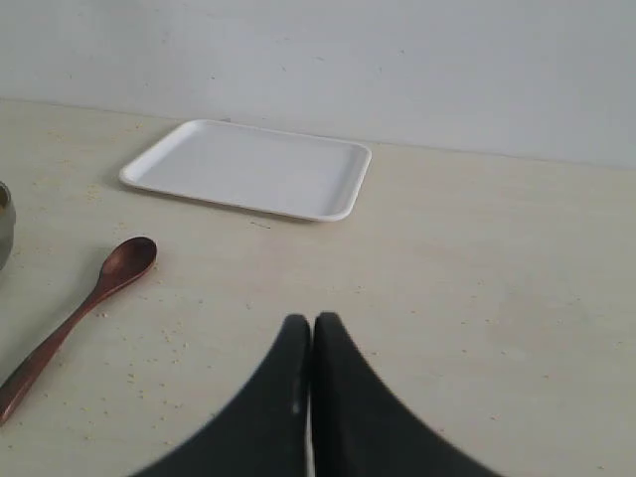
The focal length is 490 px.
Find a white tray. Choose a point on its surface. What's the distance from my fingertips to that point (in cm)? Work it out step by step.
Where the fingertips would meet: at (313, 347), depth ≈ 12.0 cm
White tray: at (254, 167), depth ≈ 58.9 cm
Forward = object depth − fingertip depth = 58.9 − 12.0 = 46.9 cm
Right of the fingertips ≈ -7.3 cm
Down from the fingertips ≈ -9.2 cm
Straight-line distance = √(forward² + right² + down²) = √(46.9² + (-7.3)² + (-9.2)²) = 48.3 cm
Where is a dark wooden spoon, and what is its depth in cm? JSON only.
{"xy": [85, 302], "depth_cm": 37.3}
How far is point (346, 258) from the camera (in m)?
0.45
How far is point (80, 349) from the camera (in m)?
0.35
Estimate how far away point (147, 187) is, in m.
0.53
